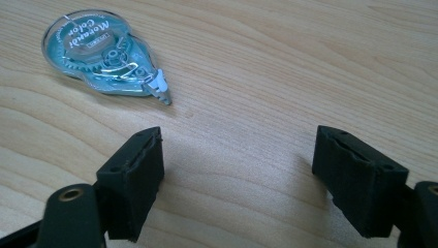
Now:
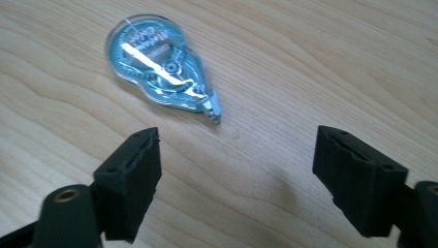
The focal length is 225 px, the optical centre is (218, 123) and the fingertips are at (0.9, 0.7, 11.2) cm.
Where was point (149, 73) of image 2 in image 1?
[92, 64]
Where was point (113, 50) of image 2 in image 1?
[52, 48]
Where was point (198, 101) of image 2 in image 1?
[143, 82]
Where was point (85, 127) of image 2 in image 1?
[21, 128]
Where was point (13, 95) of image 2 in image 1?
out of view
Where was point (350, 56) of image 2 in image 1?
[299, 28]
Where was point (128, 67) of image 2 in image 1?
[70, 62]
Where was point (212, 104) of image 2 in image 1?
[157, 83]
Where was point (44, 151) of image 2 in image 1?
out of view
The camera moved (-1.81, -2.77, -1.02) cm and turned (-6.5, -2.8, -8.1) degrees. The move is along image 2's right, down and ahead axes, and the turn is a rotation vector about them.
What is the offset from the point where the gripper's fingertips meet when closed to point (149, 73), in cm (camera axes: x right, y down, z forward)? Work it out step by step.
Match in image 1: (92, 64)
Lens distortion: small
Without the rotation = (92, 64) rotated by (6.5, 2.8, 8.1) degrees = (113, 21)
Shift in y = 21 - 73 = -52 px
Pixels from centre = 21 - 123 = -102 px
Depth = (focal length * move down - pixels from centre * move ahead) / shift = (225 * (-2.77) - (-102) * (-1.02)) / (-52) = (-623.25 - 104.04) / (-52) = -727.29 / (-52) = 14.0 cm
Right of the camera = (x - centre x) * depth / focal length = (149 - 218) * 14.0 / 225 = -4.3 cm
Down from the camera = (y - centre y) * depth / focal length = (73 - 123) * 14.0 / 225 = -3.1 cm
From the fingertips = (right, down, depth) - fingertips = (-4.3, -3.1, 14.0) - (0.9, 0.7, 11.2) = (-5.2, -3.8, 2.8) cm
Between the fingers? no
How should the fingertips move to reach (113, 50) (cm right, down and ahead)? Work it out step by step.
Match in image 1: (52, 48)
Lens distortion: small
Without the rotation = (52, 48) rotated by (6.5, 2.8, 8.1) degrees = (75, -1)
Shift in y = -1 - 50 = -51 px
Pixels from centre = -1 - 123 = -124 px
Depth = (focal length * move down - pixels from centre * move ahead) / shift = (225 * (-2.77) - (-124) * (-1.02)) / (-51) = (-623.25 - 126.48) / (-51) = -749.73 / (-51) = 14.7 cm
Right of the camera = (x - centre x) * depth / focal length = (113 - 218) * 14.7 / 225 = -6.9 cm
Down from the camera = (y - centre y) * depth / focal length = (50 - 123) * 14.7 / 225 = -4.8 cm
From the fingertips = (right, down, depth) - fingertips = (-6.9, -4.8, 14.7) - (0.9, 0.7, 11.2) = (-7.8, -5.5, 3.5) cm
Between the fingers? no
